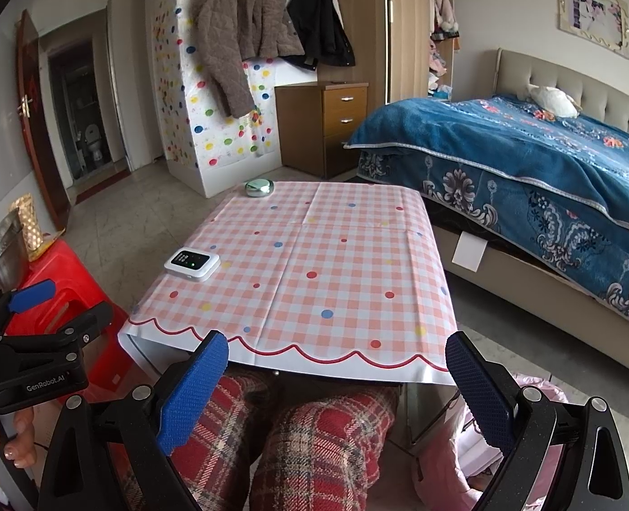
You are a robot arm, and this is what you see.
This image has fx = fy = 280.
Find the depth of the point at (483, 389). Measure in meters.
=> 0.072 m.
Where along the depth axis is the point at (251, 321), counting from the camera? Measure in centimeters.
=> 34.0 cm.
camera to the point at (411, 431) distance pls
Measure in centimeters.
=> 52.5 cm.
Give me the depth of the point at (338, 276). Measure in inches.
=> 15.6 in.
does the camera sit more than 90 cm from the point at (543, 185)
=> No.
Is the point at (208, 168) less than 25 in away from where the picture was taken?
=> No.
